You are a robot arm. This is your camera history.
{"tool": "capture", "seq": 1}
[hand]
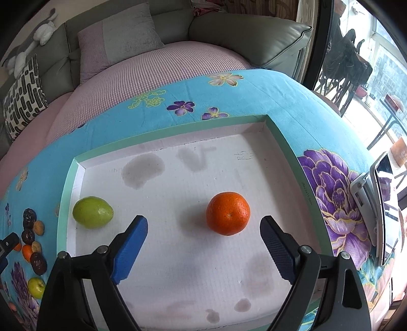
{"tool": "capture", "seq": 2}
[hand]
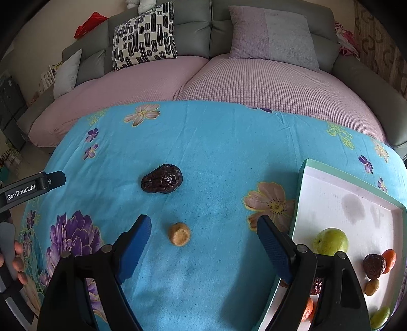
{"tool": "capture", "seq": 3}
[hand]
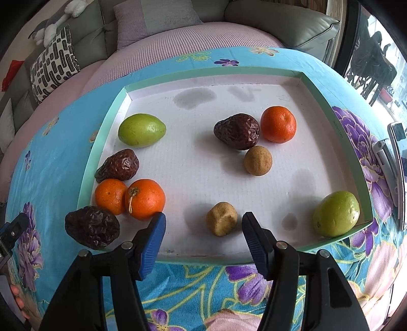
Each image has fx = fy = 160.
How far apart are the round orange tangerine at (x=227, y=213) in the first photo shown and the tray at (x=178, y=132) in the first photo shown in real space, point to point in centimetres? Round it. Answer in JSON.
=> {"result_cm": 12}
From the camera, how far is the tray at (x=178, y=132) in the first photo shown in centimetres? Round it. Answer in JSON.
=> {"result_cm": 19}
